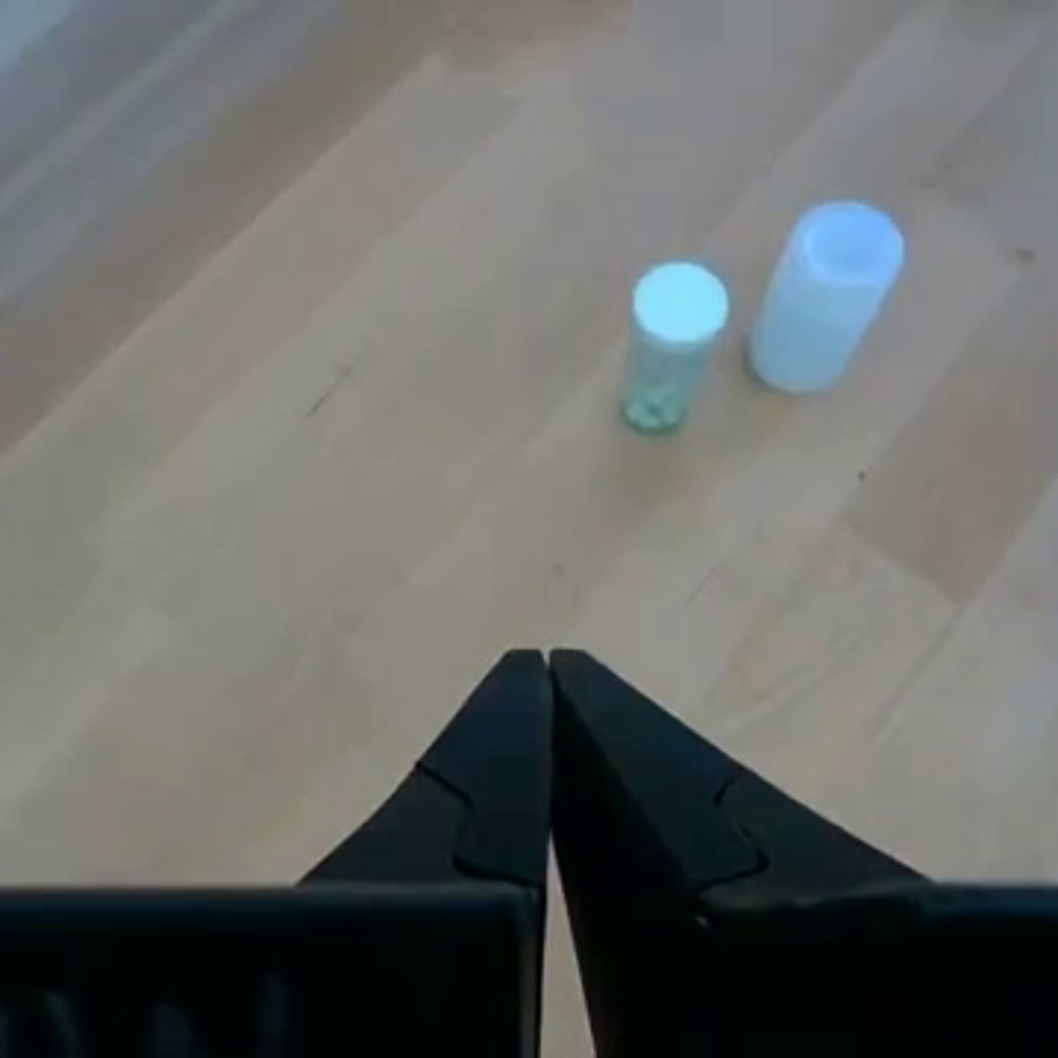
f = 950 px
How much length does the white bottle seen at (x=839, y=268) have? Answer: Around 6.4 centimetres, longest side.
